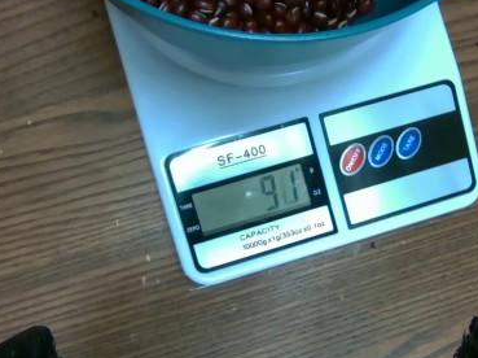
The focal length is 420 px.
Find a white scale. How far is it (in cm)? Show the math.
Location: (311, 158)
Endpoints: (147, 148), (455, 60)
Size in the image = sqrt((455 - 147)^2 + (148 - 60)^2) = 320 px
Real size ≈ 15.2 cm
Distance from the camera = focal length * real size / size in the image = 420 * 15.2 / 320 = 19.9 cm
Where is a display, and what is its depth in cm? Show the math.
Location: (266, 195)
Endpoints: (198, 215), (305, 183)
Size in the image = sqrt((305 - 198)^2 + (215 - 183)^2) = 112 px
Real size ≈ 5.1 cm
Distance from the camera = focal length * real size / size in the image = 420 * 5.1 / 112 = 19.1 cm
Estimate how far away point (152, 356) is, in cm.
20.3
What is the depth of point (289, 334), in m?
0.210
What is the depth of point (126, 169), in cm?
20.6
